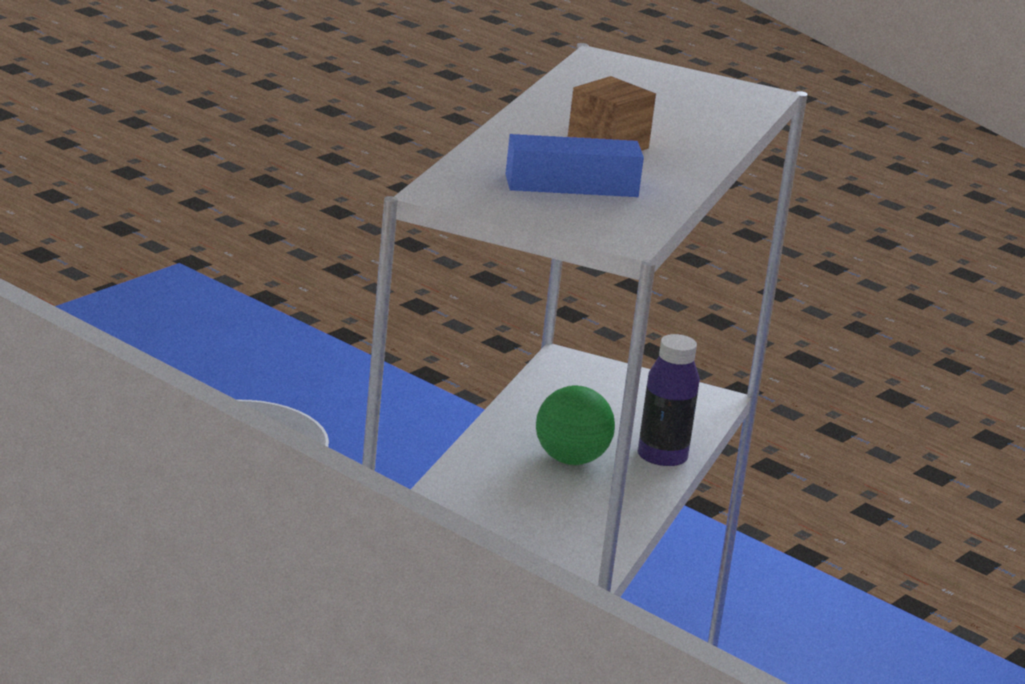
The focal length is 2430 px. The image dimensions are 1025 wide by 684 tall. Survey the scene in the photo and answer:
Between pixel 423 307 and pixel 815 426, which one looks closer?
pixel 815 426

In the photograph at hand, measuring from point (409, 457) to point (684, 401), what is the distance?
682mm

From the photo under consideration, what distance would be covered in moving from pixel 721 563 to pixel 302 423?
55.3 cm

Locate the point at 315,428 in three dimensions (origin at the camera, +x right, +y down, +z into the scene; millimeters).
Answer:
(-211, 93, 2593)

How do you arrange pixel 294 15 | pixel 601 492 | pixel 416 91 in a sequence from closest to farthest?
pixel 601 492, pixel 416 91, pixel 294 15

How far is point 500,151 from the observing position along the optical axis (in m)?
1.878

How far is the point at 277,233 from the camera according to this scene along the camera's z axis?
5.308 meters

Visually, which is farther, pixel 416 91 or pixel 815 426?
pixel 416 91

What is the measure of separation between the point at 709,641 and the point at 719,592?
0.055 m

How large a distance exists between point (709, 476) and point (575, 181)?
2.744m

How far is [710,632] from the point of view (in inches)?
90.64

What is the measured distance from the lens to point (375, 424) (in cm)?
184.9

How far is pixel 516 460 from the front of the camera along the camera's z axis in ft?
6.703

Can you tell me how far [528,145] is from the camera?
1.807 metres

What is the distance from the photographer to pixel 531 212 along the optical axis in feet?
5.826

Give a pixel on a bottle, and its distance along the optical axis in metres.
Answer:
(669, 403), 2.033 metres

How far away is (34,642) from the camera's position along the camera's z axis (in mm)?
1958

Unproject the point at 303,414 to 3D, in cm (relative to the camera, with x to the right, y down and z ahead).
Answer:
(-22.5, 7.8, 260.6)
